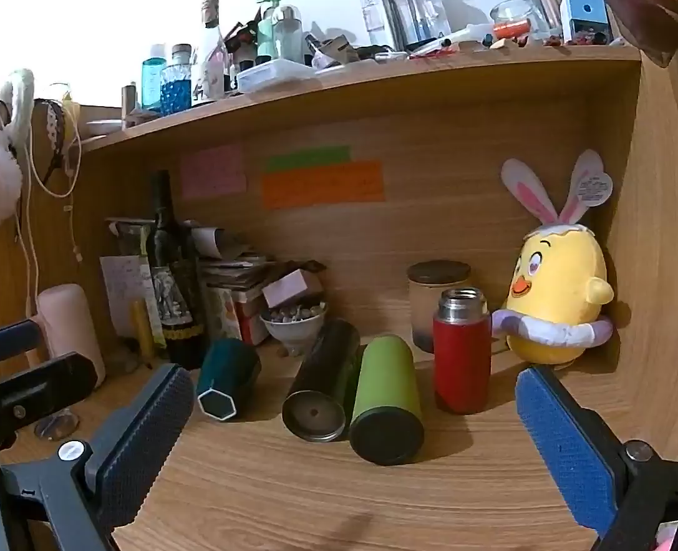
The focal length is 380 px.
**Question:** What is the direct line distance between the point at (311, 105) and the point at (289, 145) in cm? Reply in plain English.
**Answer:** Measured point to point, the point at (311, 105) and the point at (289, 145) are 18.9 centimeters apart.

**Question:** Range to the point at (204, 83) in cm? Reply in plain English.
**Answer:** The scene depth at the point at (204, 83) is 42.3 centimeters.

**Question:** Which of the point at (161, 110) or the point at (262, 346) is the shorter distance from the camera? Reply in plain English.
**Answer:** In the comparison between the point at (161, 110) and the point at (262, 346), the closer to the camera is the point at (161, 110).

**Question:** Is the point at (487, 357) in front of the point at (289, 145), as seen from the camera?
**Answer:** Yes.

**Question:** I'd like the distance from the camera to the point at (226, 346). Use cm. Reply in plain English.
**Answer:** The camera is separated from the point at (226, 346) by 44.9 centimeters.

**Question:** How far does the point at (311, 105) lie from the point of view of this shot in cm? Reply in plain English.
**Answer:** The distance from the camera to the point at (311, 105) is 42.9 centimeters.

